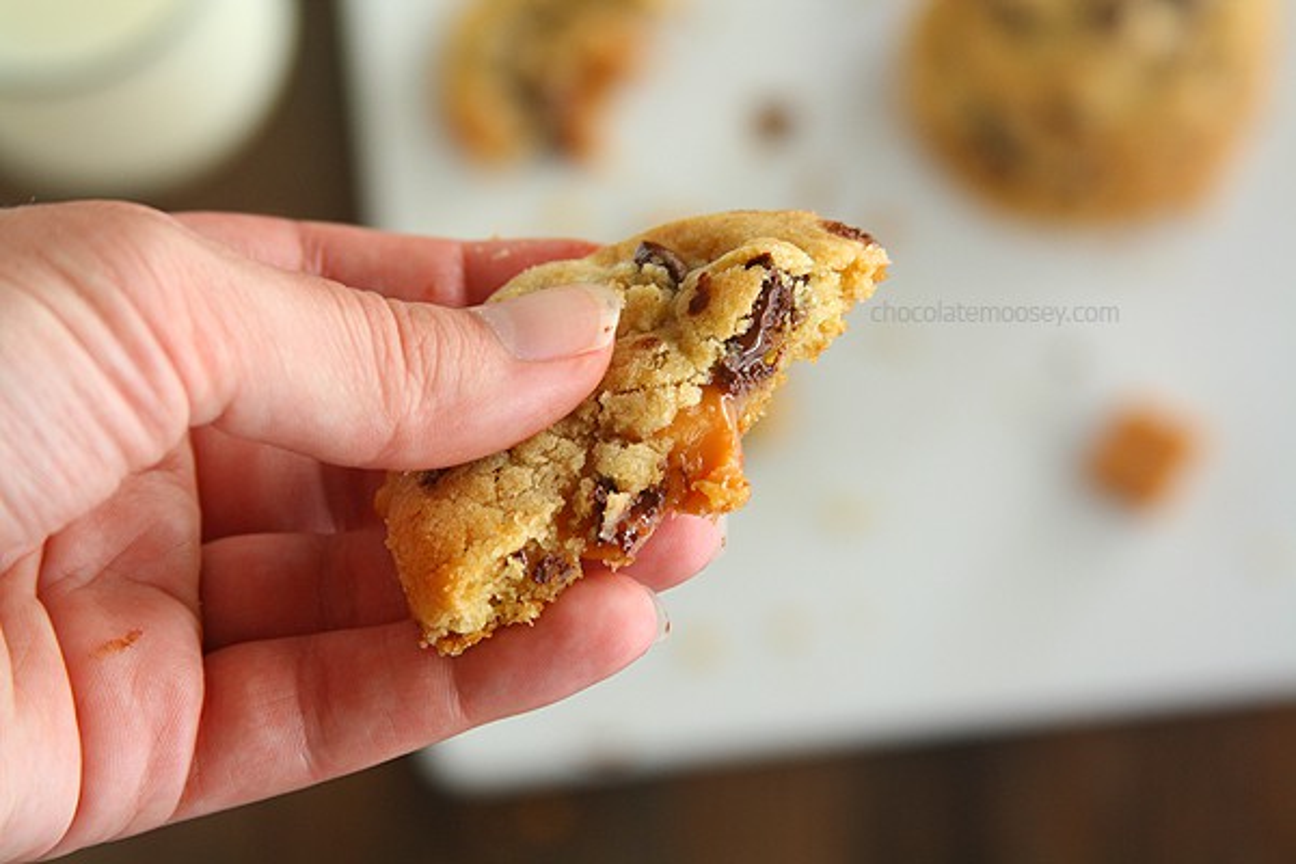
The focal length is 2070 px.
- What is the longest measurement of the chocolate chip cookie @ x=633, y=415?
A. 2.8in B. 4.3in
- A. 2.8in
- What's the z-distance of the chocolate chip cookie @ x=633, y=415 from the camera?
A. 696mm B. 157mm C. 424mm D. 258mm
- D. 258mm
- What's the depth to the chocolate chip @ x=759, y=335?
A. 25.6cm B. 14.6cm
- A. 25.6cm
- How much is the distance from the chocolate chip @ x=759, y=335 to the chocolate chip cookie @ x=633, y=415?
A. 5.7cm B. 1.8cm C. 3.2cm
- B. 1.8cm
